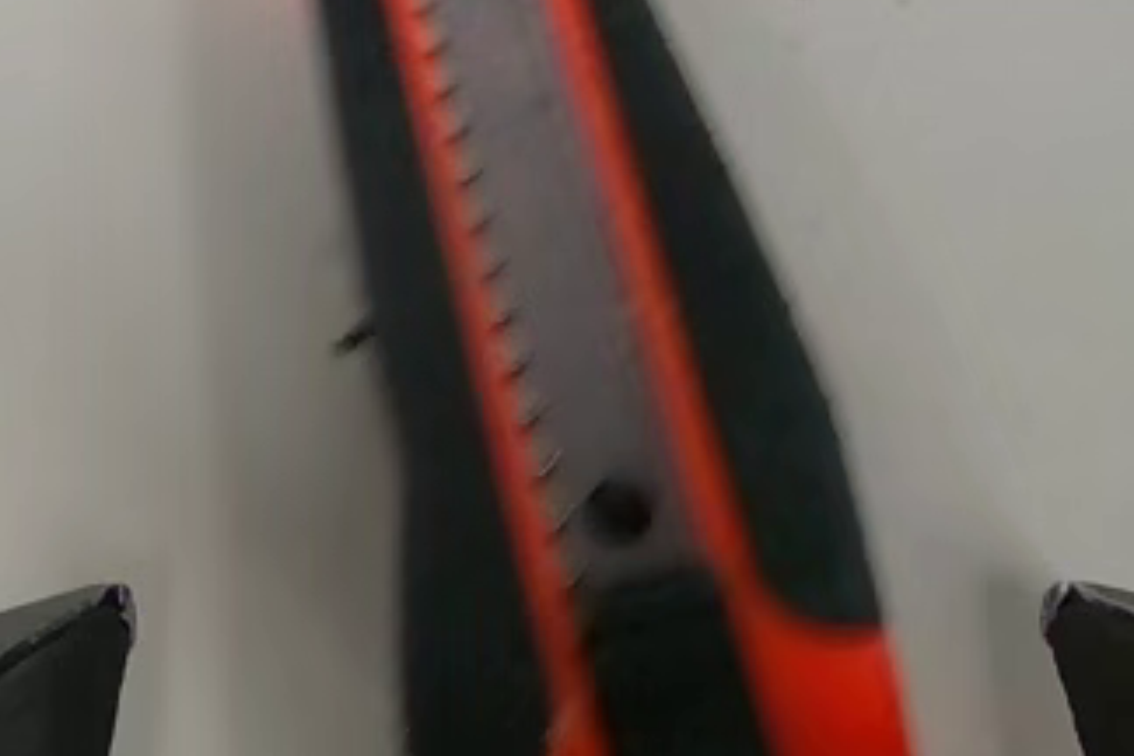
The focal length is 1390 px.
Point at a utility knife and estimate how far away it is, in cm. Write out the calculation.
Pixel: (607, 596)
Endpoints: (402, 527), (850, 473)
Size in the image = √((850 − 402)² + (527 − 473)²) = 451 px
Actual size ≈ 3.2 cm
Depth = focal length × actual size ÷ size in the image = 1390 × 3.2 ÷ 451 = 9.9 cm
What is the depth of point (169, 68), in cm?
13.4
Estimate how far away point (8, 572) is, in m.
0.118
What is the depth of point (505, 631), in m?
0.097
